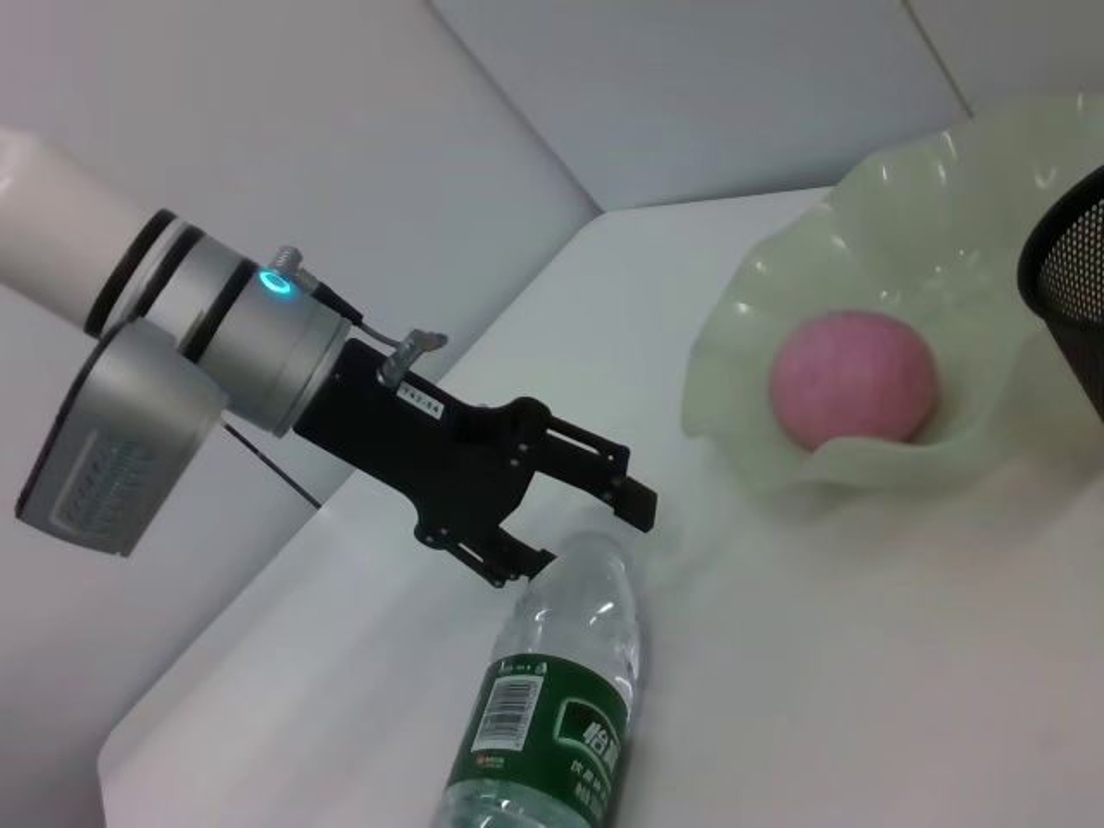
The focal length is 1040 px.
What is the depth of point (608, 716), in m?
0.390
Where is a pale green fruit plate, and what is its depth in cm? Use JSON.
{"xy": [918, 237], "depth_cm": 49.3}
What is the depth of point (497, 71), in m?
0.839
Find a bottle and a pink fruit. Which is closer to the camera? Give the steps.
Bottle: pixel (539, 759), depth: about 36.5 cm
Pink fruit: pixel (853, 375), depth: about 40.5 cm
Depths: 36.5 < 40.5
Answer: bottle
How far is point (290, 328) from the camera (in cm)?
39.6
